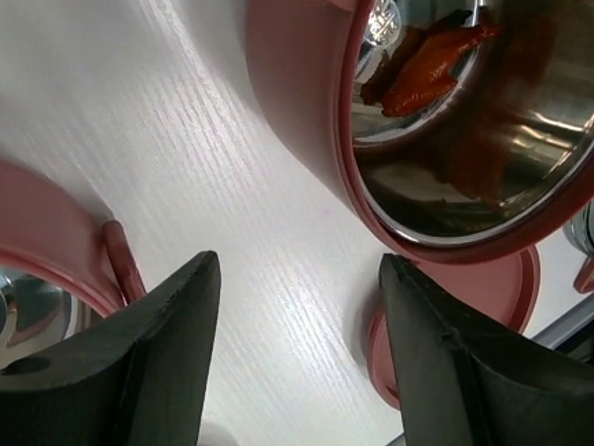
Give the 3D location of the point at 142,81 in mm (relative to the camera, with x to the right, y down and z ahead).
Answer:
(-60, -55, 206)

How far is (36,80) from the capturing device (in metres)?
0.190

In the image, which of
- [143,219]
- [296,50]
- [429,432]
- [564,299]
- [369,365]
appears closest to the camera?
[429,432]

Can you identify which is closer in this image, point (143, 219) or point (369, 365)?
point (143, 219)

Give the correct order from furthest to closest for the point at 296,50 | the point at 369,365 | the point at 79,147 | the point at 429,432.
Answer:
the point at 369,365 → the point at 79,147 → the point at 296,50 → the point at 429,432

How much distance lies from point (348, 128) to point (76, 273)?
0.096 m

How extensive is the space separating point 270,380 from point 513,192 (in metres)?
0.184

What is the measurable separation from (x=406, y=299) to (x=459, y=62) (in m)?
0.169

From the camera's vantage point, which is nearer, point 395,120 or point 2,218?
point 2,218

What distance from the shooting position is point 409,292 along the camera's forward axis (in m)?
0.113

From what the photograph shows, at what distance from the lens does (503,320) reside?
0.397 metres

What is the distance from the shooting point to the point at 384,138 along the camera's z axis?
0.838 feet

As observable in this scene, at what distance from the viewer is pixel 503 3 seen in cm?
23.2

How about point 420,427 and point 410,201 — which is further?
point 410,201

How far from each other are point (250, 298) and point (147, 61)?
0.442 feet

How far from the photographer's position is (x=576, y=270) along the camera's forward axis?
0.425 metres

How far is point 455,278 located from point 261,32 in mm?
224

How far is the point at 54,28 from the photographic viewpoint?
184 mm

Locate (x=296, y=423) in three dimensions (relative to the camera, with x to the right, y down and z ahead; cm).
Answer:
(0.0, 13.0, 35.7)

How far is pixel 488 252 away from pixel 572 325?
31.3 cm

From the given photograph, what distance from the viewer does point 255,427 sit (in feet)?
1.114

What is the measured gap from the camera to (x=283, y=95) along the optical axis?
17.7 centimetres

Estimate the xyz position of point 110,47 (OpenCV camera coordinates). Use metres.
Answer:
(-0.069, -0.065, 0.195)
